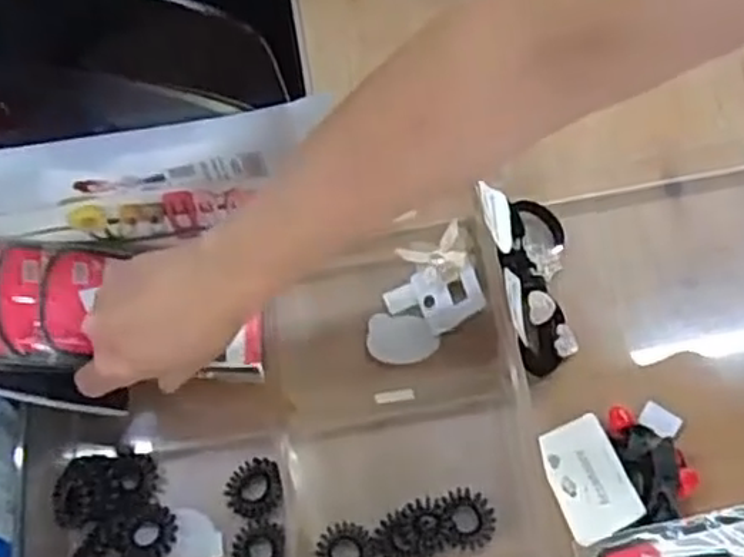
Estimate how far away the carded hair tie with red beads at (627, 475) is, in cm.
50.2
